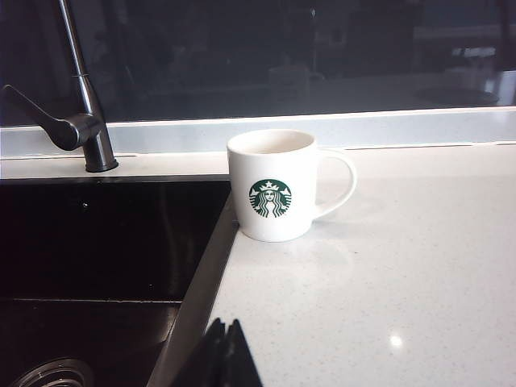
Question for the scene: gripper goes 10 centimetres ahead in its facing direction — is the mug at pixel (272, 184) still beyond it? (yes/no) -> Yes
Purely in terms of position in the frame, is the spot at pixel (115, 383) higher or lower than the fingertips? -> Lower
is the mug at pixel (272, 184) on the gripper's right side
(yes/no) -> Yes
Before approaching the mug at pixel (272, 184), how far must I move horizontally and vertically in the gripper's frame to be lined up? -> Right by 1.3 centimetres and down by 7.8 centimetres
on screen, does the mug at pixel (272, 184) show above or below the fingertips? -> Above
